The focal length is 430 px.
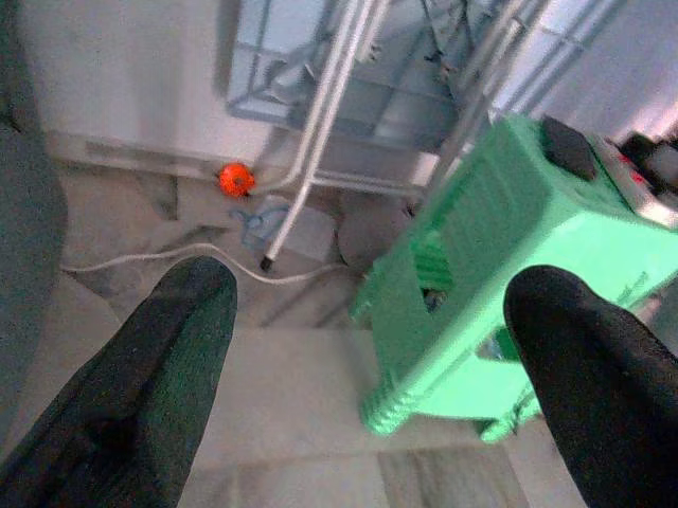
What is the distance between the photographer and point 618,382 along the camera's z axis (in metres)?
0.07

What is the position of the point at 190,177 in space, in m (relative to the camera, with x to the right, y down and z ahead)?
(-0.404, -0.210, 1.139)

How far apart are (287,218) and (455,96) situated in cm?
48.1

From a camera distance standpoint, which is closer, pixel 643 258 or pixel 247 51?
pixel 643 258

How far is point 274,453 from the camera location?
0.78 meters

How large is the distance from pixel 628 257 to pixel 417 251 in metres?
0.34

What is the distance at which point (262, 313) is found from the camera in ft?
3.08

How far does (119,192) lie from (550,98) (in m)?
1.13

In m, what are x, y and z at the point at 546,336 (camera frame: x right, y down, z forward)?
(0.041, 0.016, 0.086)

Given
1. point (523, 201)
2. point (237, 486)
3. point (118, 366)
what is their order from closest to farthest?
point (118, 366) → point (523, 201) → point (237, 486)

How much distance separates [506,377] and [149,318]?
2.507ft

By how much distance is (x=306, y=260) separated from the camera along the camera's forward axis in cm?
107.9

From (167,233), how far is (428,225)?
600mm

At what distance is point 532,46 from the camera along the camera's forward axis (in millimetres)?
948

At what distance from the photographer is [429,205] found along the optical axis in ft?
2.61

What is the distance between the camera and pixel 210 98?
994mm

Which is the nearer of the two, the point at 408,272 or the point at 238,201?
the point at 408,272

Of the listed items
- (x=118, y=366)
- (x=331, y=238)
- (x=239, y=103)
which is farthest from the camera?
(x=331, y=238)

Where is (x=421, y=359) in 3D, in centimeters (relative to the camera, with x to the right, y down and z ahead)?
(12.8, 16.9, 70.7)

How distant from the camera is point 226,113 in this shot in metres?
1.03

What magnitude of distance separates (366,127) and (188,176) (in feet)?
1.59

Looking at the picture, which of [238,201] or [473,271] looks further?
[238,201]

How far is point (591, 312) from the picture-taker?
7.7cm
